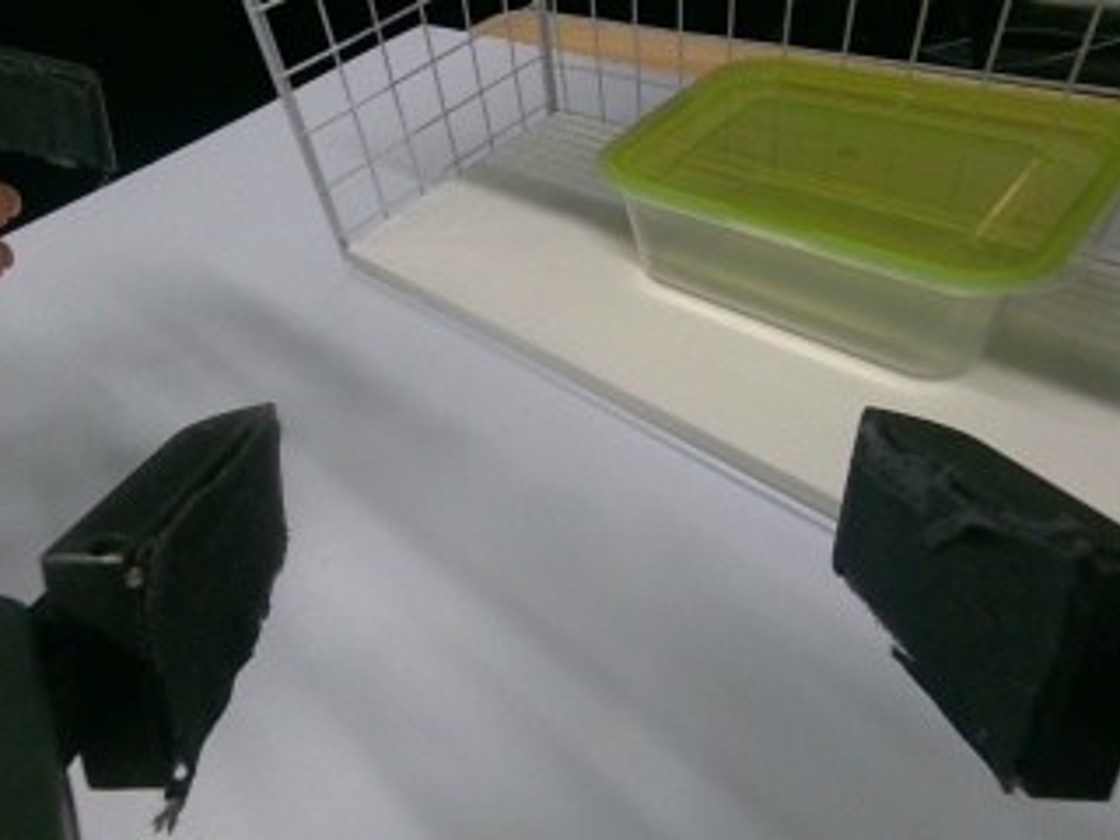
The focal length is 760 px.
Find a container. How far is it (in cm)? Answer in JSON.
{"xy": [859, 201], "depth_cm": 31.2}
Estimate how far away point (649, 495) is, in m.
0.250
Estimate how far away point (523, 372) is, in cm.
30.2
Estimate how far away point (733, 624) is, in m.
0.214
